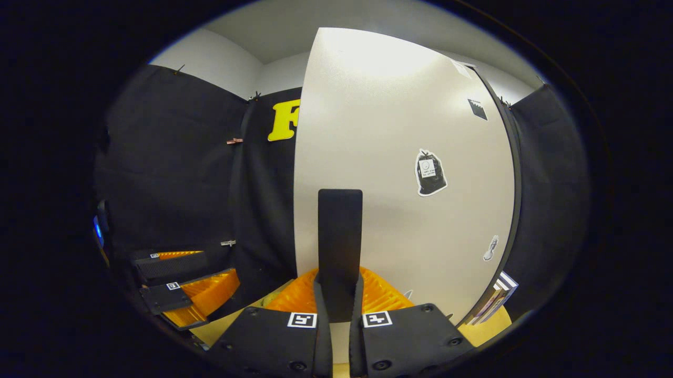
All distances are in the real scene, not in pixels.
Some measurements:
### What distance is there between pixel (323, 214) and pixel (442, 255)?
5.4 inches

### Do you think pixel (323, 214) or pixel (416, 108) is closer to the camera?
Pixel (323, 214)

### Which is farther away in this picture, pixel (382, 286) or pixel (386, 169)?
Pixel (386, 169)

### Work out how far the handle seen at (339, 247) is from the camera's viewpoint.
4.4 inches

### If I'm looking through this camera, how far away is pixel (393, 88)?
6.2 inches

